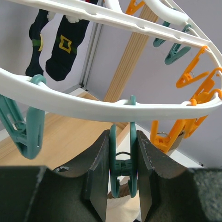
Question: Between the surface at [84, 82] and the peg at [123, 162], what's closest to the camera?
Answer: peg at [123, 162]

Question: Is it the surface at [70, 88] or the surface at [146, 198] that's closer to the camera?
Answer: surface at [146, 198]

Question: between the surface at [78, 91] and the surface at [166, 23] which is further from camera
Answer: surface at [78, 91]

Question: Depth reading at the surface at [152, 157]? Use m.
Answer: 0.092

